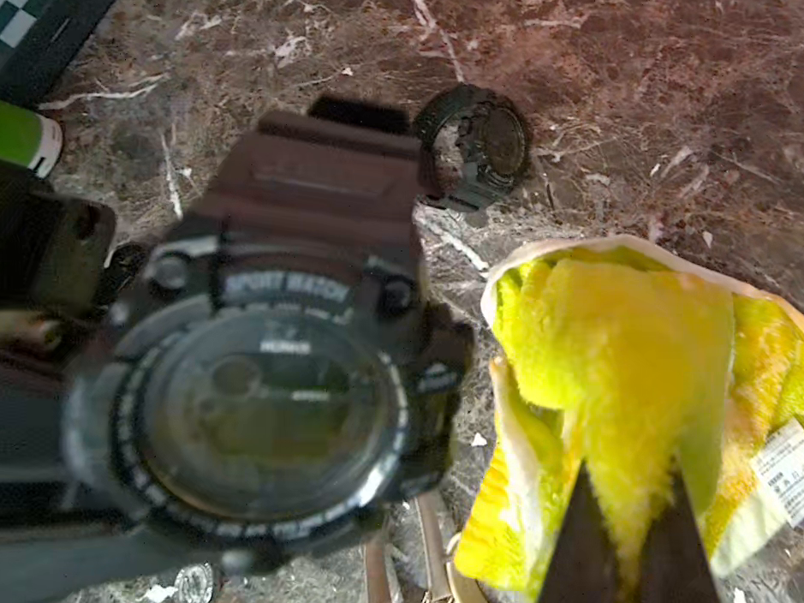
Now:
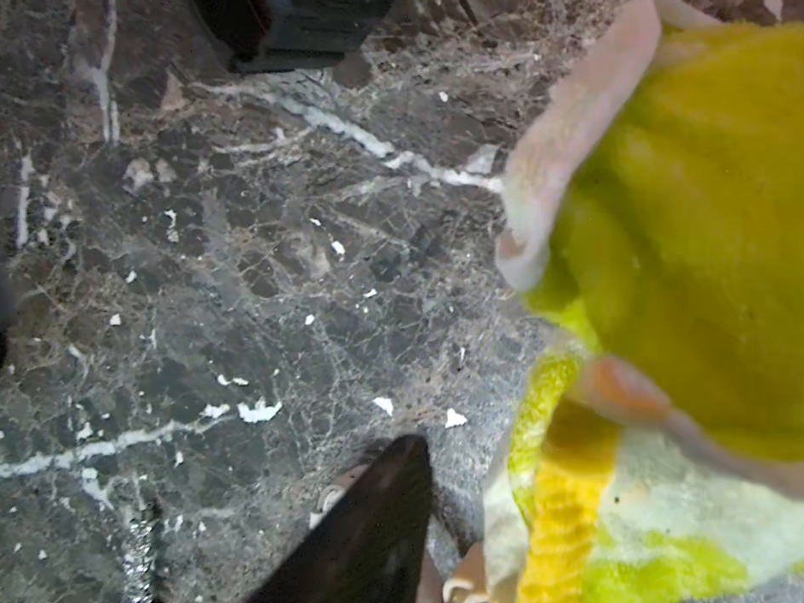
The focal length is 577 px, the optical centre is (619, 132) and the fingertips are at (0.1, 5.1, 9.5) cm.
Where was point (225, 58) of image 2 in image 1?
[420, 195]
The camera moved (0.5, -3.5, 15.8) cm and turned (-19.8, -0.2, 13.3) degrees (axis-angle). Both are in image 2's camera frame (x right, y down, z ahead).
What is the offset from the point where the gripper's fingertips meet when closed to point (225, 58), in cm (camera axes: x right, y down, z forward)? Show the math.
Same point in image 1: (420, 195)
Lens distortion: small
With the camera's turn undone = (420, 195) rotated by (19.8, 0.2, -13.3) degrees = (417, 40)
Disparity in x = 417 - 225 = 192 px
Pixels from centre = 417 - 619 = -202 px
Depth = (focal length * move right - pixels from centre * move ahead) / disparity = (577 * 0.5 - (-202) * 15.8) / 192 = (288.5 - (-3191.6)) / 192 = 3480.1 / 192 = 18.1 cm
Right of the camera = (x - centre x) * depth / focal length = (225 - 619) * 18.1 / 577 = -12.4 cm
Down from the camera = (y - centre y) * depth / focal length = (58 - 132) * 18.1 / 577 = -2.3 cm
Offset = (right, down, depth) - fingertips = (-12.4, -2.3, 18.1) - (0.1, 5.1, 9.5) = (-12.5, -7.4, 8.6) cm
Would closing now pinch that exact spot? no
